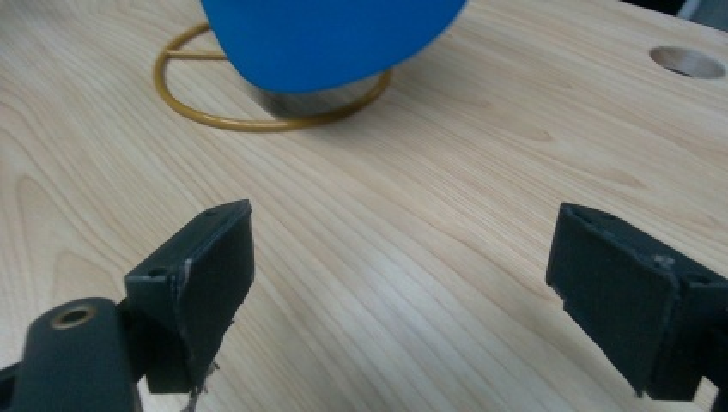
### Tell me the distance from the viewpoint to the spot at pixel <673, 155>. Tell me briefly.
20.7 cm.

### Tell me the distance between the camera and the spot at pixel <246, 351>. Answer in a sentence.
The camera is 12.8 cm from the spot at pixel <246, 351>.

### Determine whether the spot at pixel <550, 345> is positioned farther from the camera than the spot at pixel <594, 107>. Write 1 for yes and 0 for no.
0

